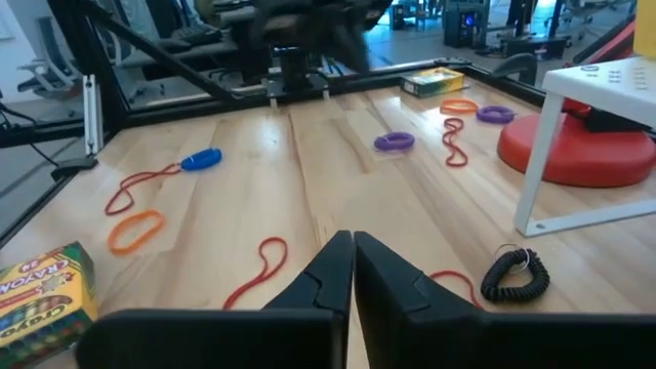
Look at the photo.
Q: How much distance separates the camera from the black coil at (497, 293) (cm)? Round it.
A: 23 centimetres
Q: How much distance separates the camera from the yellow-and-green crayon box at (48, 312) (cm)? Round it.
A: 24 centimetres
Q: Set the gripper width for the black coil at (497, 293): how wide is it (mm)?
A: 42 millimetres
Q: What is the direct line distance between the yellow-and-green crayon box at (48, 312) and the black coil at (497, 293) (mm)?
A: 317 millimetres
